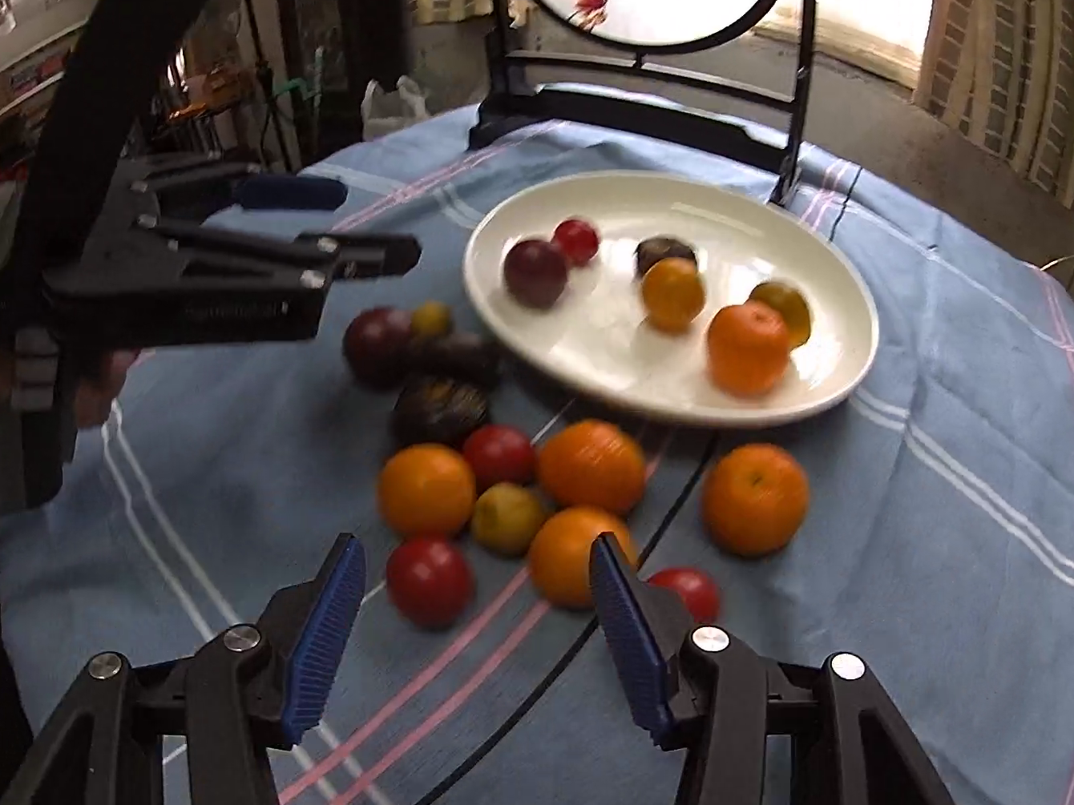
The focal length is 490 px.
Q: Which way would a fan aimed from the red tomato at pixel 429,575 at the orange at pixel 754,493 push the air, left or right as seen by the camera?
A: Right
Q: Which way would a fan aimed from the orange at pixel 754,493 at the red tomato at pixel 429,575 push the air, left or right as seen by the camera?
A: Left
